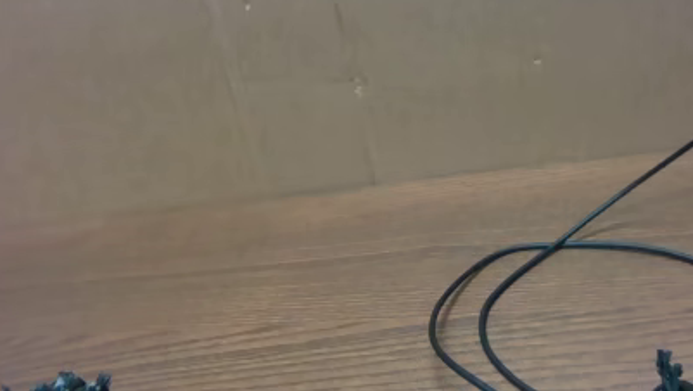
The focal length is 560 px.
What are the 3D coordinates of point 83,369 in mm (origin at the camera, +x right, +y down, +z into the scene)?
(-211, 140, 463)

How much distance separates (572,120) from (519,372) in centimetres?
32.6

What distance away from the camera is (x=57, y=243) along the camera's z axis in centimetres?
73.4

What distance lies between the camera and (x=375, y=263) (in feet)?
1.64

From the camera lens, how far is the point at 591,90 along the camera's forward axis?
55.5 centimetres

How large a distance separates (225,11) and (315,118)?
151mm

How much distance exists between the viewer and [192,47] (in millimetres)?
651

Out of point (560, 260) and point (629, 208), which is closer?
point (560, 260)

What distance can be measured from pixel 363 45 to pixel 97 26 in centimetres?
31.8

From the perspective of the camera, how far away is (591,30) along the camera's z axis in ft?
1.75

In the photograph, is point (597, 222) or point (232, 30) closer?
point (597, 222)

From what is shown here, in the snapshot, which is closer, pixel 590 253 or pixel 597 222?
pixel 590 253

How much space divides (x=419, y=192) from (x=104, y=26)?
412mm

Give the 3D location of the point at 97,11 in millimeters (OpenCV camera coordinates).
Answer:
(-285, -211, 664)

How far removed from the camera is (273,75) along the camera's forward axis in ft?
2.10

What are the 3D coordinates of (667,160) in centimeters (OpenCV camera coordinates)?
(28.1, -3.1, 47.1)

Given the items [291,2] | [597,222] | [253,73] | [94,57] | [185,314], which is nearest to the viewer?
[597,222]

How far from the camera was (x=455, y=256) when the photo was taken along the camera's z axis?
1.560 ft

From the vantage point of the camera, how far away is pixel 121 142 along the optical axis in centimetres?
73.0

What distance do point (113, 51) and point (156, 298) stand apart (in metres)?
0.32

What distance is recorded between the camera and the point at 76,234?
2.437 ft

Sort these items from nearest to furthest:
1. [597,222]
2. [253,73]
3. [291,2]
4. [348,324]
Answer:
1. [348,324]
2. [597,222]
3. [291,2]
4. [253,73]

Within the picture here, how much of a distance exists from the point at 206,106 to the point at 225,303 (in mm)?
274
